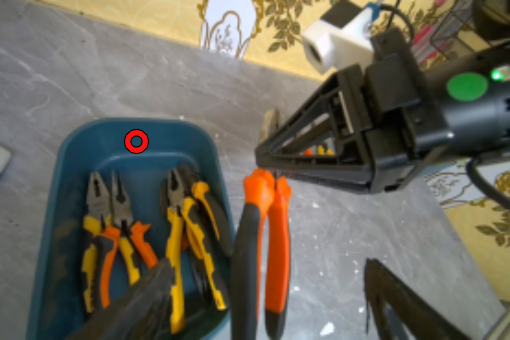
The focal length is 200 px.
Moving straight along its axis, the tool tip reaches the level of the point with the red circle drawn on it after 19.3 cm.
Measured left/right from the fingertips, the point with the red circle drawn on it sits 18.2 cm to the left.
